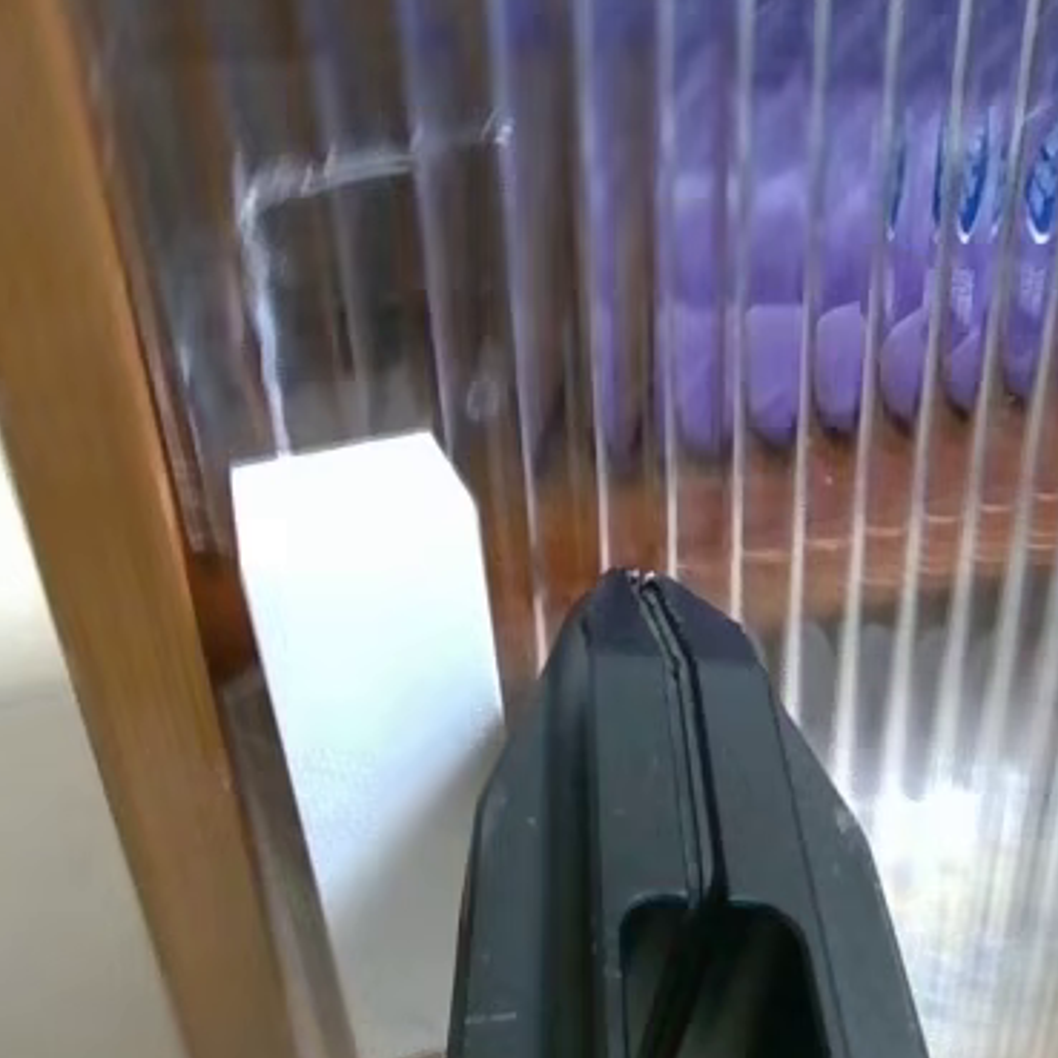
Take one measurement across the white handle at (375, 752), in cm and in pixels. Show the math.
Actual size: about 1.7 cm
Opposite edges: (289, 770), (500, 727)
Size in the image = sqrt((500 - 289)^2 + (770 - 727)^2) = 215 px
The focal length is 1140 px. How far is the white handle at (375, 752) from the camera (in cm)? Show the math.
Depth = focal length * actual size / size in the image = 1140 * 1.7 / 215 = 9.0 cm
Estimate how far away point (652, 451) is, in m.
0.108
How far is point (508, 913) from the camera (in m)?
0.068
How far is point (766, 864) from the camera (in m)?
0.070
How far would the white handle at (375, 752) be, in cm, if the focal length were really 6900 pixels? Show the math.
Depth = focal length * actual size / size in the image = 6900 * 1.7 / 215 = 54.6 cm
